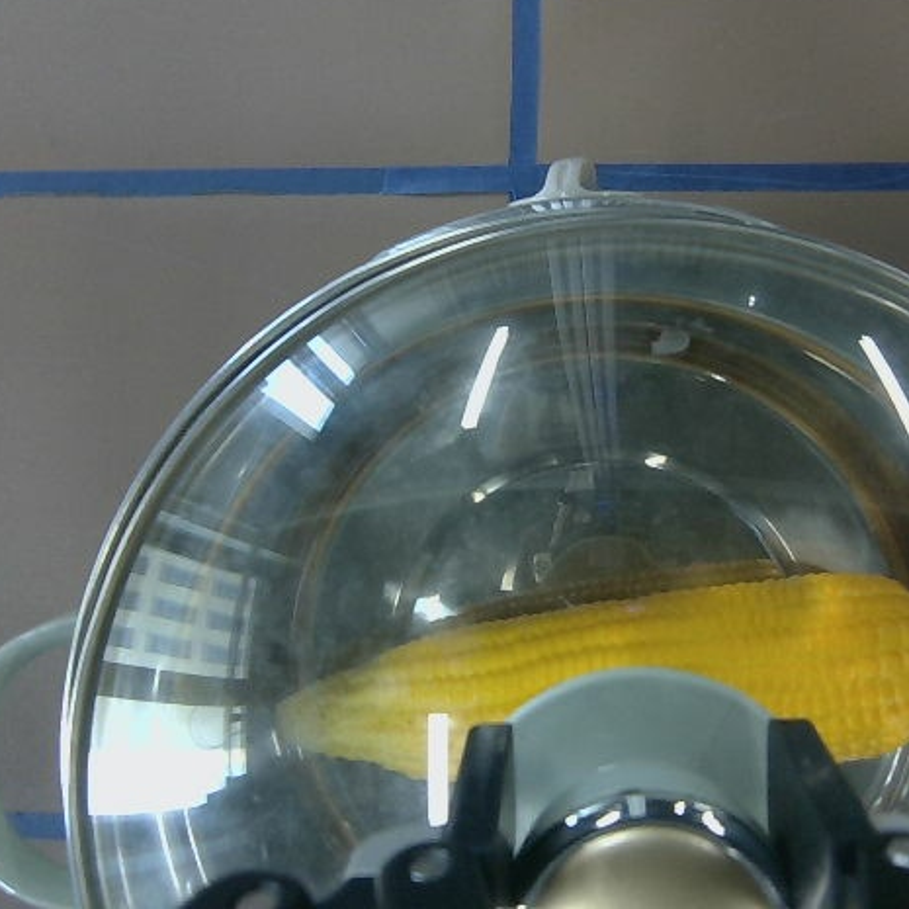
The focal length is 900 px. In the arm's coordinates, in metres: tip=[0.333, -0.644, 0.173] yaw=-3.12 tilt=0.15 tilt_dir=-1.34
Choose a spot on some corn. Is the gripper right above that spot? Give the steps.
Corn: at (829, 649)
Going straight down, the gripper lands at: (640, 773)
Offset right in the picture ≈ 0.052 m
Offset up in the picture ≈ 0.008 m
Picture right, in the arm's axes = (cos(yaw), sin(yaw)) = (cos(-3.12), sin(-3.12)) = (-1.000, -0.022)
Picture up, in the arm's axes = (-sin(yaw), cos(yaw)) = (0.022, -1.000)
Move = offset right × picture right + offset up × picture up = 0.052 × (-1.000, -0.022) + 0.008 × (0.022, -1.000) = (-0.052, -0.009) m
Target = tip + move = (0.333, -0.644) + (-0.052, -0.009) = (0.281, -0.653) m
Length of the move = √((-0.052)² + (-0.009)²) = 0.053 m
Lined up (within 0.02 m)? 0.053 ≥ 0.02, so no
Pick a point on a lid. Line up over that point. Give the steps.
Lid: at (560, 401)
Going straight down, the gripper lands at: (640, 773)
Offset right in the picture ≈ -0.018 m
Offset up in the picture ≈ 0.075 m
Picture right, in the arm's axes = (cos(yaw), sin(yaw)) = (cos(-3.12), sin(-3.12)) = (-1.000, -0.022)
Picture up, in the arm's axes = (-sin(yaw), cos(yaw)) = (0.022, -1.000)
Move = offset right × picture right + offset up × picture up = -0.018 × (-1.000, -0.022) + 0.075 × (0.022, -1.000) = (0.020, -0.075) m
Target = tip + move = (0.333, -0.644) + (0.020, -0.075) = (0.353, -0.719) m
Length of the move = √(0.020² + (-0.075)²) = 0.078 m
Lined up already (within 0.02 m)? 0.078 ≥ 0.02, so no
